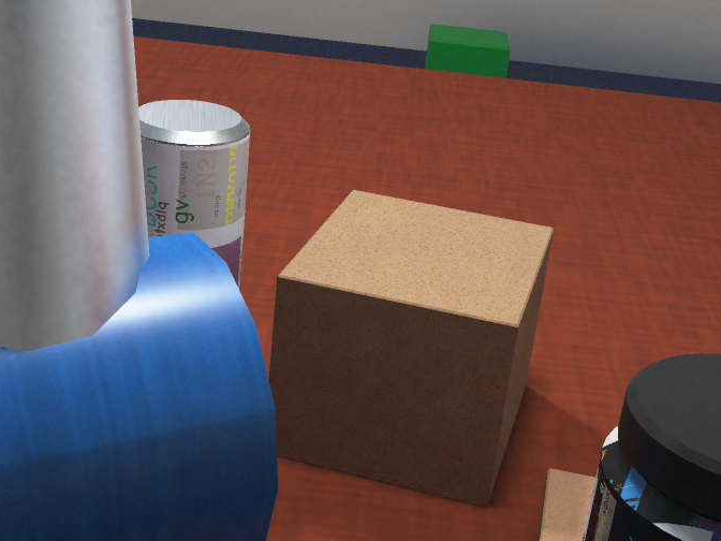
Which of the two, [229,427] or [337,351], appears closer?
[229,427]

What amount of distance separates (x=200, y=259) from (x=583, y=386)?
1.156ft

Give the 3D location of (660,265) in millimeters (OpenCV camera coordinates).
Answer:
(190, -3, 764)

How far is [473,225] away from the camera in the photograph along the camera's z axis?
55.8 centimetres

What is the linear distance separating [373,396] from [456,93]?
0.636m

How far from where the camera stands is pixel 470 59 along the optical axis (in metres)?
2.428

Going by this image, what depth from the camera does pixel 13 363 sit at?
256 mm

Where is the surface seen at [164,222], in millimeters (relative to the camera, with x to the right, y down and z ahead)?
(-82, -20, 501)

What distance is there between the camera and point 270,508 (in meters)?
0.288

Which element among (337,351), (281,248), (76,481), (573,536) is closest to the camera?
(76,481)

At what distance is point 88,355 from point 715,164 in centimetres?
79.4

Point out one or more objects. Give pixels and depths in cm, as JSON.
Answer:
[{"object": "box", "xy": [407, 344], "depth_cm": 48.2}]

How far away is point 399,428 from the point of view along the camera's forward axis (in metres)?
0.498

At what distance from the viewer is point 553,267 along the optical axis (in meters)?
0.743

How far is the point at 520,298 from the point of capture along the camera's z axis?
489 mm

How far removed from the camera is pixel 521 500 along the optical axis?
50.9cm

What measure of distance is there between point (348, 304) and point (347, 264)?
0.026m

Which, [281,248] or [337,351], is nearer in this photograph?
[337,351]
